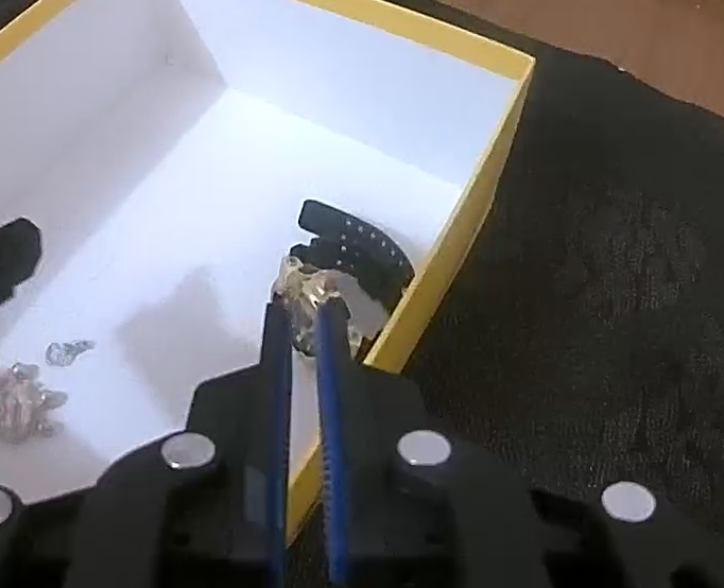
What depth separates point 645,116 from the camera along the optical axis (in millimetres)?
409

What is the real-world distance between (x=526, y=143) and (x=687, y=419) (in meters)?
0.19

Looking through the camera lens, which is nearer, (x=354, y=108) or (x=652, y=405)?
(x=652, y=405)

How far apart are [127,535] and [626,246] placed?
1.124 feet

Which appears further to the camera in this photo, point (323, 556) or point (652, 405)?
point (652, 405)

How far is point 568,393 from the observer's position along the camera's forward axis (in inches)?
12.35

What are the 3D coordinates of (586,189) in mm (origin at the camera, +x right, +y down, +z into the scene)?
(136, -59, 375)

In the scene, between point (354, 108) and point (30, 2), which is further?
point (30, 2)

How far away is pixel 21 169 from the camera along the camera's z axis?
33.6 centimetres

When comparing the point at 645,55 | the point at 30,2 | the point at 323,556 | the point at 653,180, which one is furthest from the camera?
the point at 645,55

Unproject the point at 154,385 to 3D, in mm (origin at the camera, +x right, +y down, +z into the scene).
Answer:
(-99, 47, 304)

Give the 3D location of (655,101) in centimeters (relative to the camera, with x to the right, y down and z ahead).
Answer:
(21.2, -12.7, 41.8)

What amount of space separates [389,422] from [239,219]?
0.27m

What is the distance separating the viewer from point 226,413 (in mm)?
93

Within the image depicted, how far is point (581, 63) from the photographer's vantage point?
1.428 feet

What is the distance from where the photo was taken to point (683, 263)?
0.35 m

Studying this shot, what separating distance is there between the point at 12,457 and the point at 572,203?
1.093ft

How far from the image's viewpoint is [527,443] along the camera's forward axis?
300 millimetres

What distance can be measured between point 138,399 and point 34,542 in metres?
0.24

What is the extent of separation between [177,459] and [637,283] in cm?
31.9

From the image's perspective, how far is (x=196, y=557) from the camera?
0.234ft

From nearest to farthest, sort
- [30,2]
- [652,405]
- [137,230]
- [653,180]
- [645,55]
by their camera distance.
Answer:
[652,405], [137,230], [653,180], [30,2], [645,55]

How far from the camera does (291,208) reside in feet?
1.17
